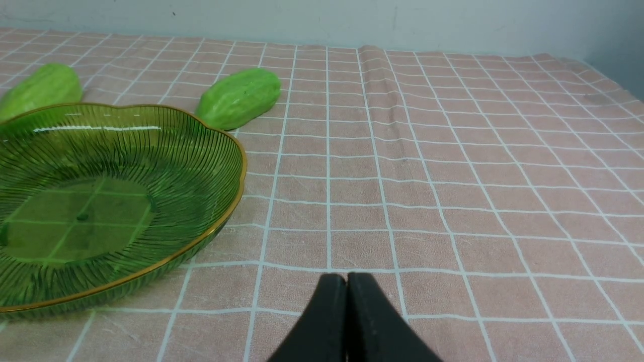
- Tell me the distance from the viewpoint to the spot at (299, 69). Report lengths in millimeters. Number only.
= 653
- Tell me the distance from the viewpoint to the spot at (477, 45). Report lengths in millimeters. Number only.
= 752
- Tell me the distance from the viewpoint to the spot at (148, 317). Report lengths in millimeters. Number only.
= 277
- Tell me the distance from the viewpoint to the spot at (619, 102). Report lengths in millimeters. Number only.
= 634
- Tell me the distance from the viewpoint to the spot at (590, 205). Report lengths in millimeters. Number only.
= 415
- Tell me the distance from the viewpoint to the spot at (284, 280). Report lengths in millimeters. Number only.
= 309
